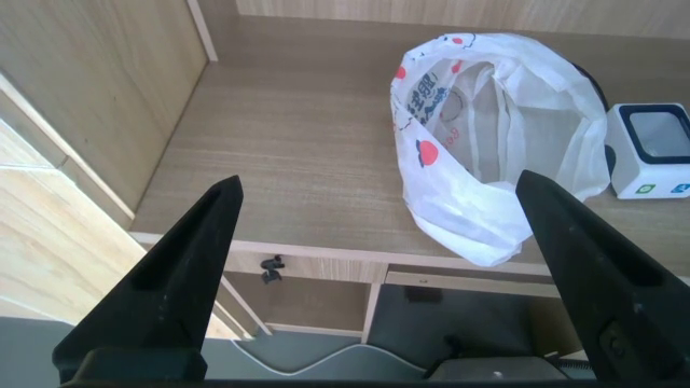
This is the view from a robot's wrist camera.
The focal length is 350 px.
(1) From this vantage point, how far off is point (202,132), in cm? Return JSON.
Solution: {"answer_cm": 50.0}
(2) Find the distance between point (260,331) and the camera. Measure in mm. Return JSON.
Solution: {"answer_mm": 1047}
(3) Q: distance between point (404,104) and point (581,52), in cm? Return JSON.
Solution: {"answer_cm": 41.1}
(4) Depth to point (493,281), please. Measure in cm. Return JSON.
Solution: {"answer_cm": 50.4}
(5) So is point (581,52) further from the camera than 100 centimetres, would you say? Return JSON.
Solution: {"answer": false}
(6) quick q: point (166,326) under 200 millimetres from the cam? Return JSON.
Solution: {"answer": true}
